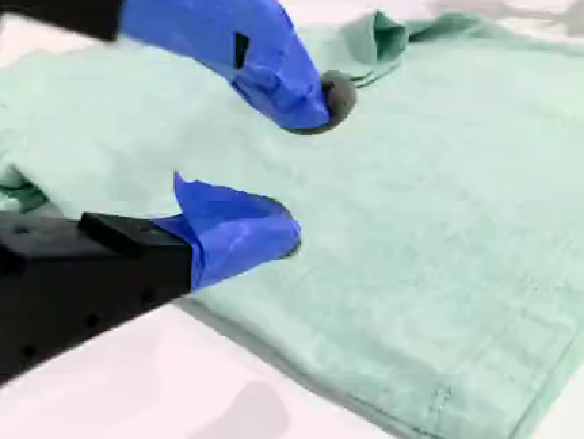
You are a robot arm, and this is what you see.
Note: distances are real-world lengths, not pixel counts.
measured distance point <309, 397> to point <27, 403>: 6.9 cm
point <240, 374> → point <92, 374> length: 3.8 cm
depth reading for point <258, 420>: 14.1 cm
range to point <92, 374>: 15.8 cm
